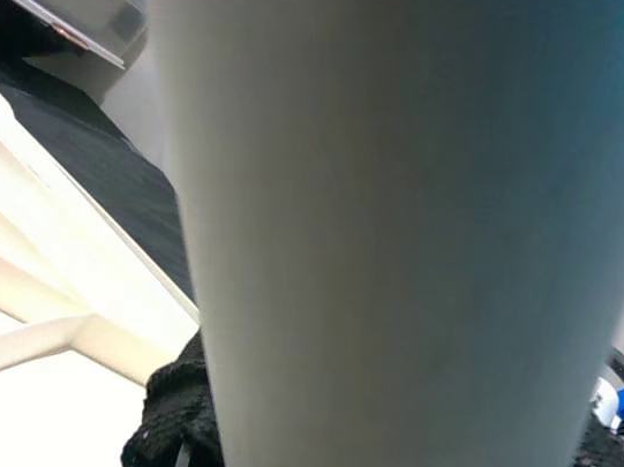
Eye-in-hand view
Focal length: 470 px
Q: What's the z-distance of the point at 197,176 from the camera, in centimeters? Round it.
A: 5
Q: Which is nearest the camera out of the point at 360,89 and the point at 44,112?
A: point at 360,89
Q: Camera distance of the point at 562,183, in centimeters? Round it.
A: 5
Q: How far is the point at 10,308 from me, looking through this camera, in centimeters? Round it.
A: 28
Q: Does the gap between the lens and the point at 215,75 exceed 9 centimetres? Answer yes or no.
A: no
